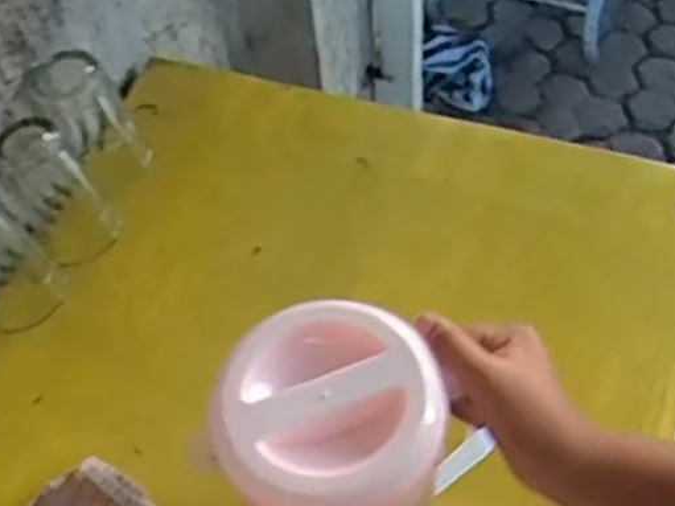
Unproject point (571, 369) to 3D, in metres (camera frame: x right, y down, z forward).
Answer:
(0.200, 0.099, 0.767)

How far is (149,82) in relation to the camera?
97.5 centimetres

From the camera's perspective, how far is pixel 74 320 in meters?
0.803

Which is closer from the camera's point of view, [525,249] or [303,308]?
[303,308]

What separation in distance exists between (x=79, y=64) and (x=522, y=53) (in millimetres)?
1480

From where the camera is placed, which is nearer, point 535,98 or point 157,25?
point 157,25

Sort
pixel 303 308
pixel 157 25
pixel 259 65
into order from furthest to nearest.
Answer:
pixel 259 65 → pixel 157 25 → pixel 303 308

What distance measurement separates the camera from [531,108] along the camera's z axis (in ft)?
6.640

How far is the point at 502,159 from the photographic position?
83.0cm

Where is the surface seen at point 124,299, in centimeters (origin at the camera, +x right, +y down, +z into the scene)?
(-19.2, 4.2, 81.5)

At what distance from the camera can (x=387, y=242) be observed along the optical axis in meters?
0.828

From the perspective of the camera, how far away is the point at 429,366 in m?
0.499

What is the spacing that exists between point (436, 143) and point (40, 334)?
1.341ft

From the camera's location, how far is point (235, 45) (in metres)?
1.247

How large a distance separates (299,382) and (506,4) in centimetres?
176.9

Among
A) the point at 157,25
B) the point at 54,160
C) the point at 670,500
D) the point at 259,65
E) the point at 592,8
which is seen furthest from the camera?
the point at 592,8

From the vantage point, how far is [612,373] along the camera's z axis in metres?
0.745

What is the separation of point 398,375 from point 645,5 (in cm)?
197.9

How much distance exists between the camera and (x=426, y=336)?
52.0 centimetres

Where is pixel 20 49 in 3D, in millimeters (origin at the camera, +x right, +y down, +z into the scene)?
(-286, -184, 812)

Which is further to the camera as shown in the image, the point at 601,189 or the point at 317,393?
the point at 601,189

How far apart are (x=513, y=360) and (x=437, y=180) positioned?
1.201 ft

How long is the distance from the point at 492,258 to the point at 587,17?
134.2 cm
